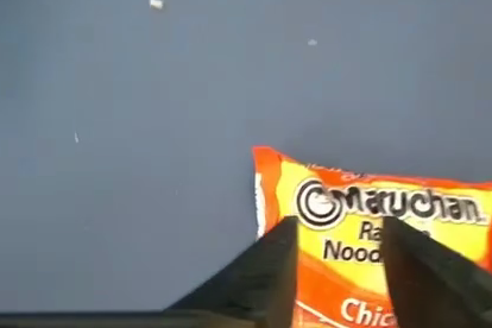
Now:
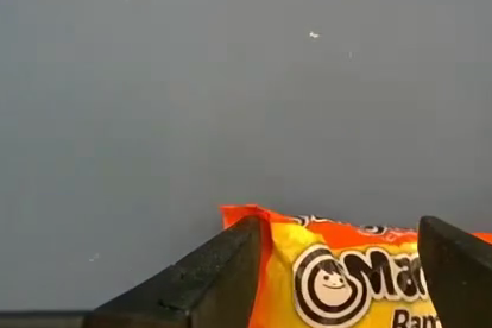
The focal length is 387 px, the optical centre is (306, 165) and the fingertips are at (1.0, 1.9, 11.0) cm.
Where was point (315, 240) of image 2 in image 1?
[312, 175]
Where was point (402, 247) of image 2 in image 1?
[372, 184]
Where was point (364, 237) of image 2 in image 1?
[346, 179]
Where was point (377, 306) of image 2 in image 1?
[349, 217]
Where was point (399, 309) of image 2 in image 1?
[366, 221]
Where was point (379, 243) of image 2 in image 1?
[356, 182]
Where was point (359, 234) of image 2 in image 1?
[343, 178]
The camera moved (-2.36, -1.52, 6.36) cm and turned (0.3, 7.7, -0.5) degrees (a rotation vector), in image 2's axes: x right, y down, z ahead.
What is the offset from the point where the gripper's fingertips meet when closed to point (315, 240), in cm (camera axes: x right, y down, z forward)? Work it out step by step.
Same point in image 1: (312, 175)
Lens distortion: small
Without the rotation = (312, 175) rotated by (-0.3, -7.7, 0.5) degrees = (260, 177)
Disparity in y = 177 − 240 = -63 px
Pixels from centre = 177 − 165 = 12 px
Depth = (focal length × move down − pixels from centre × move ahead) ÷ disparity = (387 × (-1.52) − 12 × 6.36) ÷ (-63) = (-588.24 − 76.32) ÷ (-63) = -664.56 ÷ (-63) = 10.5 cm
Right of the camera = (x − centre x) × depth ÷ focal length = (315 − 306) × 10.5 ÷ 387 = 0.2 cm
Down from the camera = (y − centre y) × depth ÷ focal length = (240 − 165) × 10.5 ÷ 387 = 2.0 cm
Offset = (right, down, depth) − fingertips = (0.2, 2.0, 10.5) − (1.0, 1.9, 11.0) = (-0.8, 0.1, -0.5) cm
Between the fingers? yes
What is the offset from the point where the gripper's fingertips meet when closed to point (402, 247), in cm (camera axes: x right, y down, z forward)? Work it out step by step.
Same point in image 1: (372, 184)
Lens distortion: small
Without the rotation = (372, 184) rotated by (-0.3, -7.7, 0.5) degrees = (319, 186)
Disparity in x = 319 − 402 = -83 px
Pixels from centre = 319 − 306 = 13 px
Depth = (focal length × move right − pixels from centre × move ahead) ÷ disparity = (387 × (-2.36) − 13 × 6.36) ÷ (-83) = (-913.32 − 82.68) ÷ (-83) = -996 ÷ (-83) = 12.0 cm
Right of the camera = (x − centre x) × depth ÷ focal length = (402 − 306) × 12.0 ÷ 387 = 3.0 cm
Down from the camera = (y − centre y) × depth ÷ focal length = (247 − 165) × 12.0 ÷ 387 = 2.5 cm
Offset = (right, down, depth) − fingertips = (3.0, 2.5, 12.0) − (1.0, 1.9, 11.0) = (2.0, 0.6, 1.0) cm
Between the fingers? maybe
